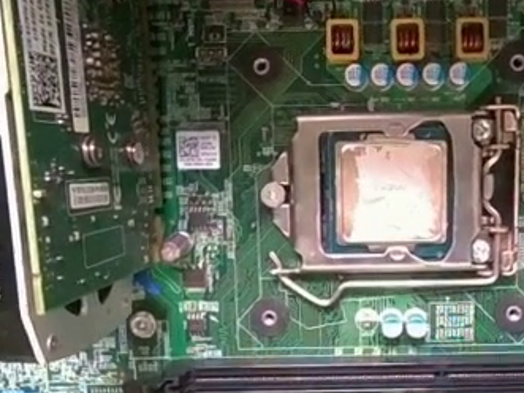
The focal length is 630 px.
Input: Is the processor socket at pixel (385, 200) lost if only the left half of the frame is kept?
Output: yes
Input: In a vertically flipped version of this photo, is the processor socket at pixel (385, 200) on the right or left?
Output: right
